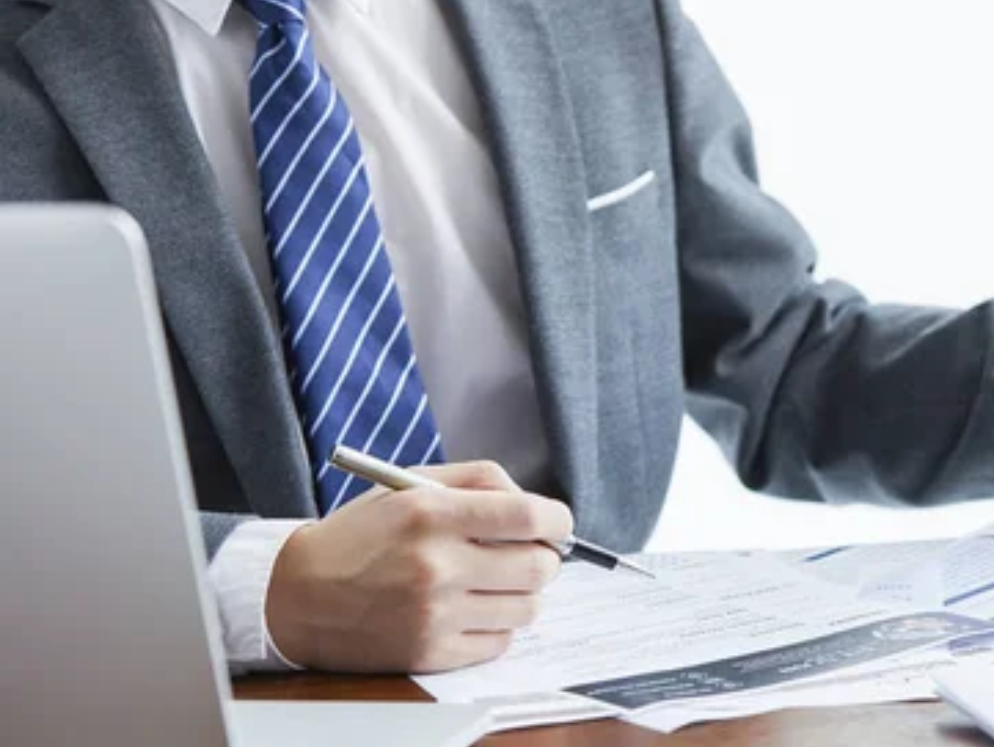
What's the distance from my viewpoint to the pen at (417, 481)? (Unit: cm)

116

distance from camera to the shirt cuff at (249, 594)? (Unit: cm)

116

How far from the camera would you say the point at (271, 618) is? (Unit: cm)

115

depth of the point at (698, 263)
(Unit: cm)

159

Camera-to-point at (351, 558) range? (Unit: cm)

114

